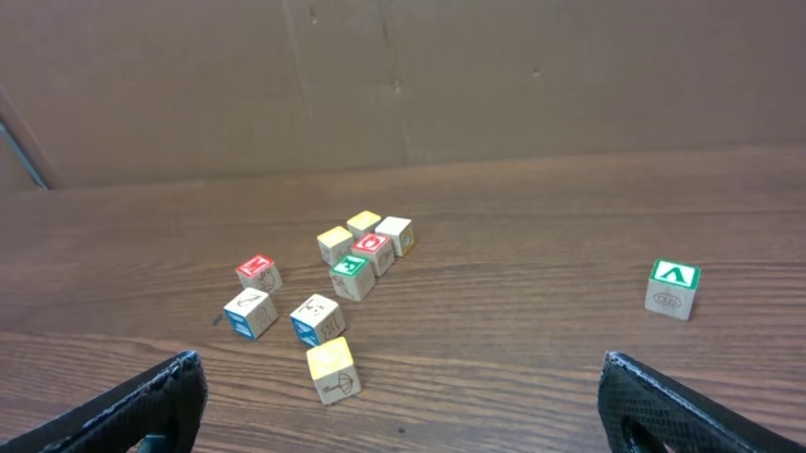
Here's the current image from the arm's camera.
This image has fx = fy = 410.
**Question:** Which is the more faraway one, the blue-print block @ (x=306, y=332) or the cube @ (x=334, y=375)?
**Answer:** the blue-print block

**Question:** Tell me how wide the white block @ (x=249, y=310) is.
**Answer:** approximately 0.042 m

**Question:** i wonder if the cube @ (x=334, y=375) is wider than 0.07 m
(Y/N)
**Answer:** N

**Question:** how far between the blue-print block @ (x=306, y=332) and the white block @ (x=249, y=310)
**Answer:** approximately 0.058 m

